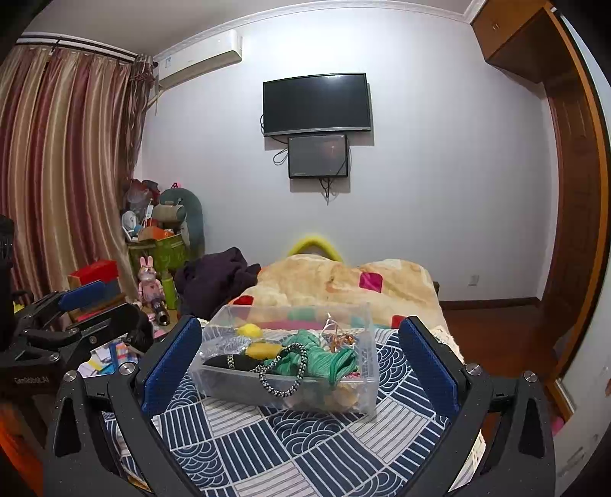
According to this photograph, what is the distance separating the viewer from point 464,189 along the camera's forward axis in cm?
131.2

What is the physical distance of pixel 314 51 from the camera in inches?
50.12

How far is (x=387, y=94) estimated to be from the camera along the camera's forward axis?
1264 millimetres

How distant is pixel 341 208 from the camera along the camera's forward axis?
1572 mm

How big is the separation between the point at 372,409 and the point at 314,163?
144.5 centimetres

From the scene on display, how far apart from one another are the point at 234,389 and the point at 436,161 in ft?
5.490

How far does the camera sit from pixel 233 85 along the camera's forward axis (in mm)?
1474

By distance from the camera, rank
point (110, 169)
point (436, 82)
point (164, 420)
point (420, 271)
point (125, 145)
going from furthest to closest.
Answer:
1. point (125, 145)
2. point (110, 169)
3. point (436, 82)
4. point (420, 271)
5. point (164, 420)

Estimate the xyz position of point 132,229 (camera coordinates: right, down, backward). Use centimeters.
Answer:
(-135.8, -20.2, -158.7)

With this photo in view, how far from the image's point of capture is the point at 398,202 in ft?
4.814

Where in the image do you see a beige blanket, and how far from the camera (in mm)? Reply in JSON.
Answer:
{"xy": [325, 279], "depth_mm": 846}

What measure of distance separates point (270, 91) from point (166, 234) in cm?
127.6

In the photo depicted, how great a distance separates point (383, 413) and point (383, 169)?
1.492 metres

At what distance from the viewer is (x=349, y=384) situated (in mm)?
216

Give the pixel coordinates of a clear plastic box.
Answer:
(237, 379)

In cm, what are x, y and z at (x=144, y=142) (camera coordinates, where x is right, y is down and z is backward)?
(-150.6, -109.3, -177.2)

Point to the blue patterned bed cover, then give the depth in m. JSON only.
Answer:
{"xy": [306, 451], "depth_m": 0.194}

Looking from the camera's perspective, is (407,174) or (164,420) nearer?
(164,420)

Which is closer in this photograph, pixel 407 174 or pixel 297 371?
pixel 297 371

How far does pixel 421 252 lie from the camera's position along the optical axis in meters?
1.521
